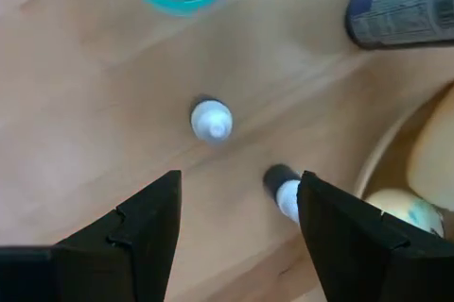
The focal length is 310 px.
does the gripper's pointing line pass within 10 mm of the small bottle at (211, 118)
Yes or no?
No
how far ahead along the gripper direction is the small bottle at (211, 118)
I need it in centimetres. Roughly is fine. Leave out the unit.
2
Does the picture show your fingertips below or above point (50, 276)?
Above
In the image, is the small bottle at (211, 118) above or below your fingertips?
Above
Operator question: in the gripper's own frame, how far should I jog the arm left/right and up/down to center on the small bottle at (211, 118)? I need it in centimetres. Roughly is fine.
1 to the left, then 2 up
